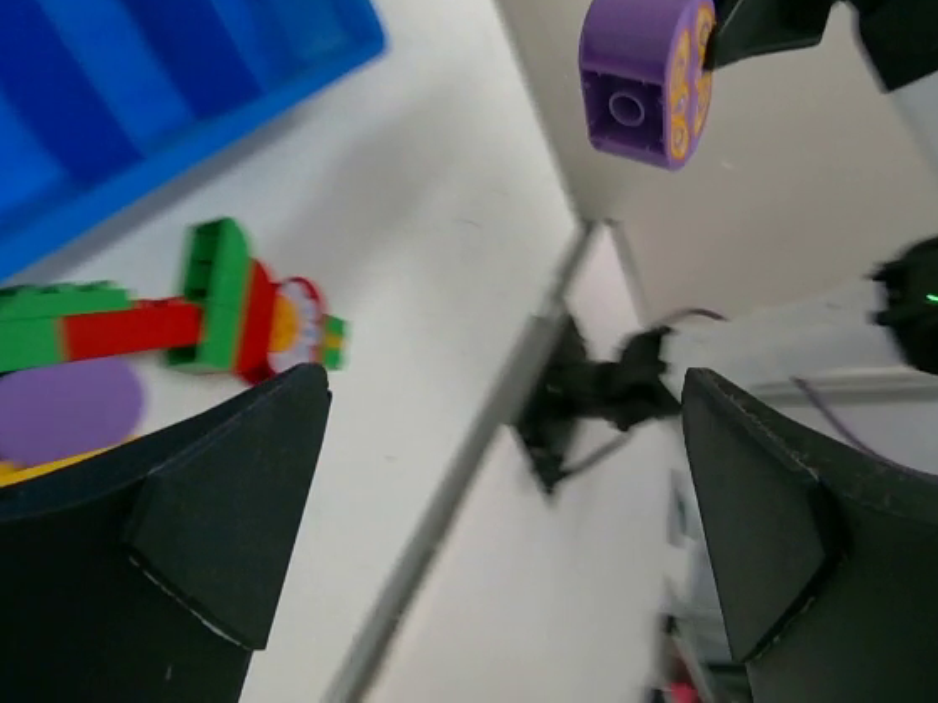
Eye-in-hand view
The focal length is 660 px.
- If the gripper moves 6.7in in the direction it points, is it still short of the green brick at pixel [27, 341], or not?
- No.
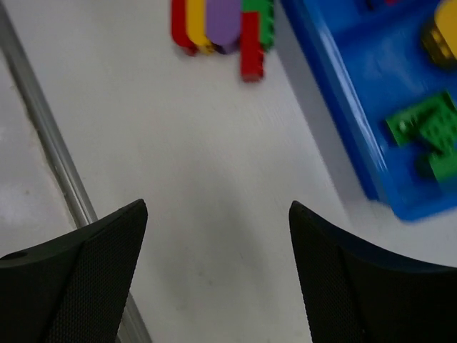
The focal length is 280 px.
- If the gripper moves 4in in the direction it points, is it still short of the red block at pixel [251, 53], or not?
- Yes.
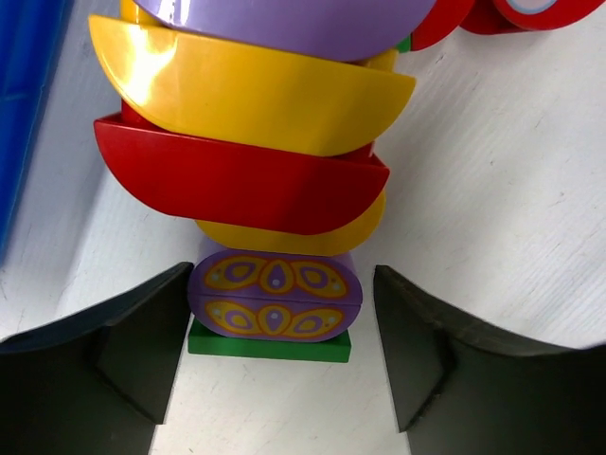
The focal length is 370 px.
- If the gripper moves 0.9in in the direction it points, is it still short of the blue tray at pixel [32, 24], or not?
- Yes.
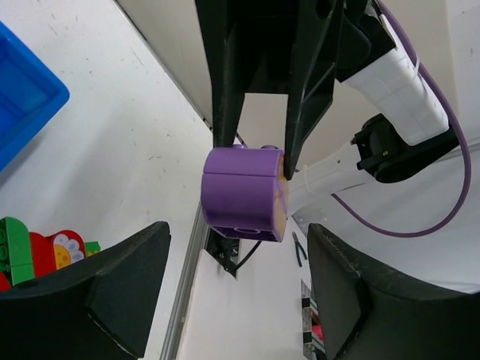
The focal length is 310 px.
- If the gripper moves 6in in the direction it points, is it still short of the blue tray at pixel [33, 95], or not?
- Yes.
